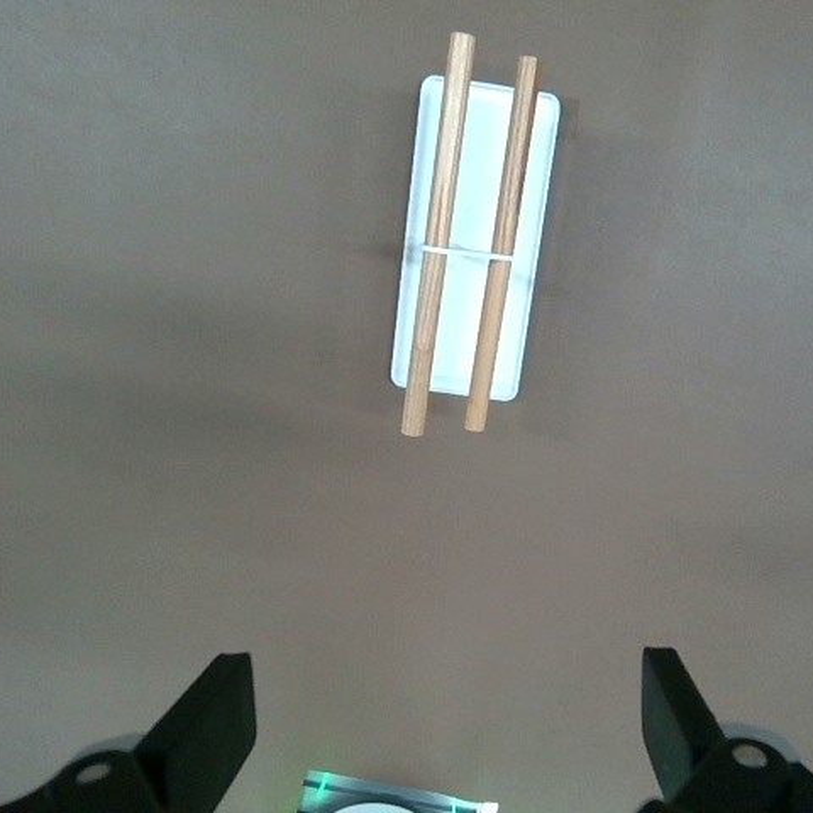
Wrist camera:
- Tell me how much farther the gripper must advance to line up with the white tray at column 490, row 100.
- 353 mm
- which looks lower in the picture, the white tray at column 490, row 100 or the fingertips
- the fingertips
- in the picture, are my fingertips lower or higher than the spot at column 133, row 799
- higher
